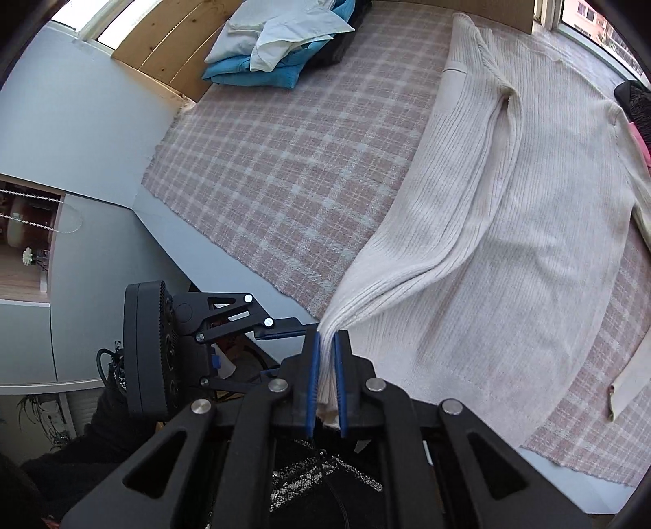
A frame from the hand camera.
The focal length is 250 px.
Query: How far are the spot at (180,105) and the spot at (235,157) from each other, in inches? Answer in a sentence.
Result: A string stretched from the spot at (180,105) to the spot at (235,157) would measure 13.4in.
Query: How far are the spot at (360,90) and the spot at (226,206) from each other, in inches? Answer in a sentence.
Result: A string stretched from the spot at (360,90) to the spot at (226,206) would measure 10.9in.
Query: How far are the spot at (243,206) and the spot at (322,197) from each other, in inches? Answer in a sentence.
Result: A string stretched from the spot at (243,206) to the spot at (322,197) would measure 5.4in.
Query: From this vantage point, how far off is the spot at (360,90), in inches? Answer in a sentence.
Result: The estimated depth of the spot at (360,90) from the camera is 11.2in.
Query: Along the viewing direction, how far away is the spot at (139,172), in inches? Answer in a sentence.
Result: In this image, the depth of the spot at (139,172) is roughly 19.1in.
Query: Which sits further from the lens, the spot at (235,157) or the spot at (322,197)? Answer in a sentence.
Result: Of the pair the spot at (322,197) and the spot at (235,157), the one farther out is the spot at (235,157).
Query: What distance is the spot at (180,105) from the camera at, in inches? Answer in a sentence.
Result: As far as I can tell, the spot at (180,105) is 18.2in from the camera.
